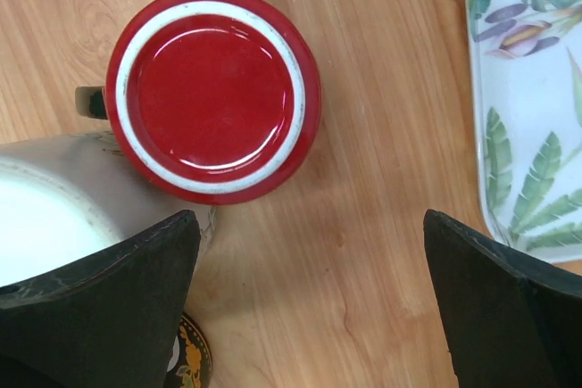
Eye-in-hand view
The red mug is roughly seventy-nine millimetres across.
Comparing the handle at (88,94) and the red mug, the more distant object is the handle.
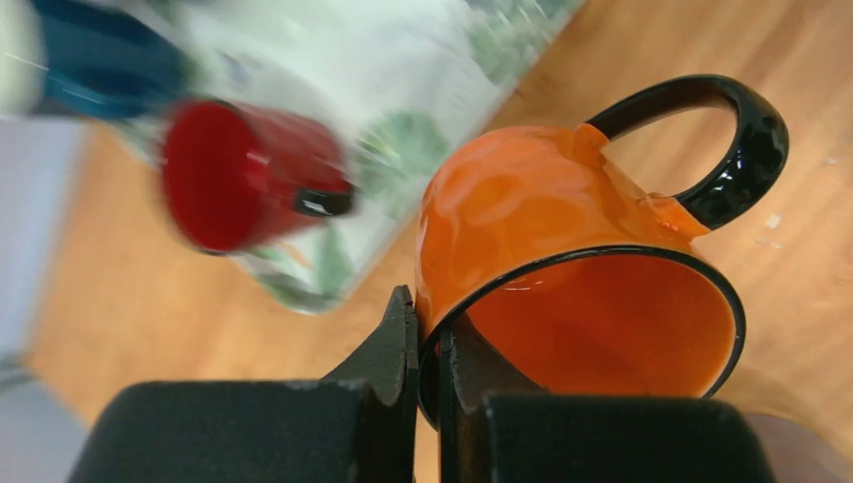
Comparing the red mug at (252,175) and the orange mug at (505,220), the more distant object is the red mug.
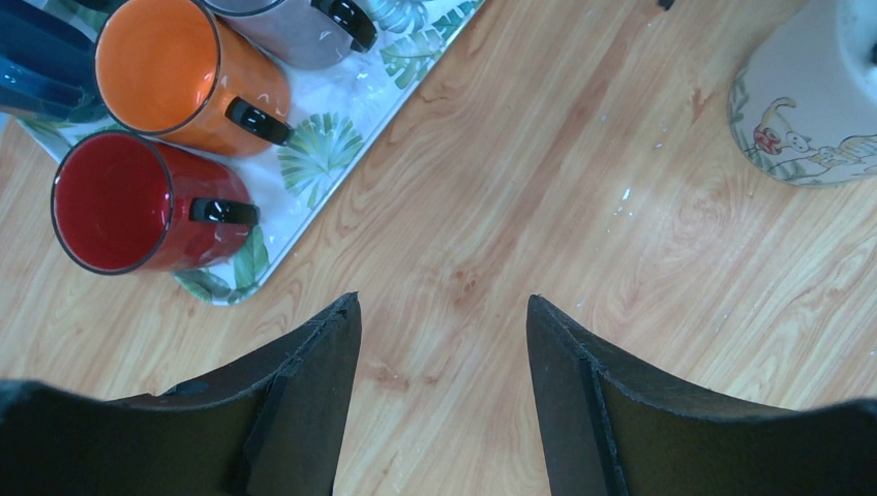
Comparing the handle at (360,30) and the orange mug at (192,88), the more distant object is the orange mug.
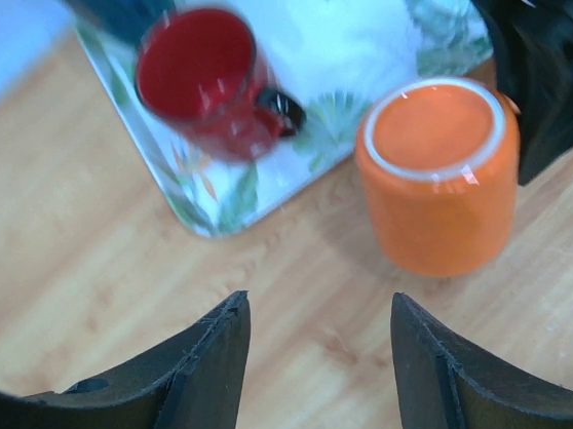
Comparing the orange mug at (437,146) and the handle at (271,98), the more distant object is the handle.
